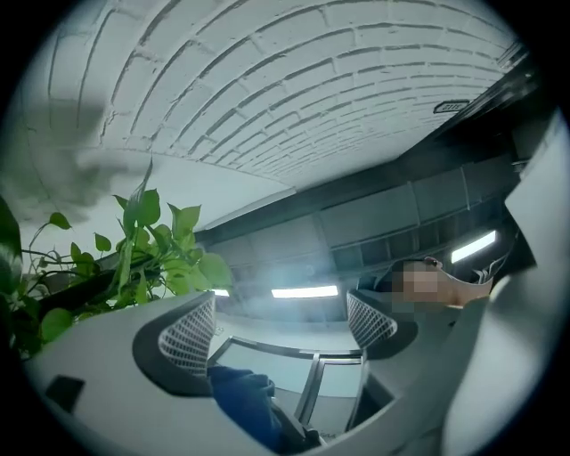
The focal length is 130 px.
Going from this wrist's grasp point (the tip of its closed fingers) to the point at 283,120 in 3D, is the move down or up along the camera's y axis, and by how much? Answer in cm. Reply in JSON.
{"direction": "up", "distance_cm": 40.4}

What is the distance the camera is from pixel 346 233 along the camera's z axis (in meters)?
1.736

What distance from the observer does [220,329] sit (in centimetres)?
307.4

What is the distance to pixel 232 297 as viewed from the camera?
10.999 feet

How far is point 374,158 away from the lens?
45.61 inches

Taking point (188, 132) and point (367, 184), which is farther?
point (367, 184)

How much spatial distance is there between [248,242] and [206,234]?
3.947 ft

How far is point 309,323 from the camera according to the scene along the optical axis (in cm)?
260.7

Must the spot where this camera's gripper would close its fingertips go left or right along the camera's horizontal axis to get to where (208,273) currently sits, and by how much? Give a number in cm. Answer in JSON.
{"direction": "left", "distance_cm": 30.8}

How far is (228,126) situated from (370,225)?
6.067 ft

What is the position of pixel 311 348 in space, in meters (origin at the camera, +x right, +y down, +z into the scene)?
(0.531, 2.292, 1.991)

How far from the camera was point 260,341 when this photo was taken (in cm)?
245.4

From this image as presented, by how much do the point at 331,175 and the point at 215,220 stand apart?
6.023 ft

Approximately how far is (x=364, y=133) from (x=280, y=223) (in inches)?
66.75

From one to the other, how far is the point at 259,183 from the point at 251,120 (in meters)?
0.667

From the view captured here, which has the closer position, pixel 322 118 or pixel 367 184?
pixel 322 118

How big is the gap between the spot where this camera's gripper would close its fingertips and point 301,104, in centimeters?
47.2

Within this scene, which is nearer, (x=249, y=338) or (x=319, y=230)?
(x=319, y=230)

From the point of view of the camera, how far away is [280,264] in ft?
8.291

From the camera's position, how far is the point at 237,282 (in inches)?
123.23

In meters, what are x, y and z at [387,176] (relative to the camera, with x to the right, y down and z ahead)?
(1.558, -0.744, 1.642)

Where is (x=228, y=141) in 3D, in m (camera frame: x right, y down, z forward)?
(-0.184, -0.290, 0.393)

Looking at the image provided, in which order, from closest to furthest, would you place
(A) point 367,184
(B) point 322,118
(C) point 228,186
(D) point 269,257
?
(B) point 322,118
(C) point 228,186
(A) point 367,184
(D) point 269,257

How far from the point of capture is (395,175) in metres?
1.582

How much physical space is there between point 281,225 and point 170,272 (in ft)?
5.575

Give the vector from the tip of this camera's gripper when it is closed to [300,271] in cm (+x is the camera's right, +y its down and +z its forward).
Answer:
(31.9, 77.5, 231.1)

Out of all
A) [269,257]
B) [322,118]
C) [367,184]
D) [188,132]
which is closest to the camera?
[188,132]
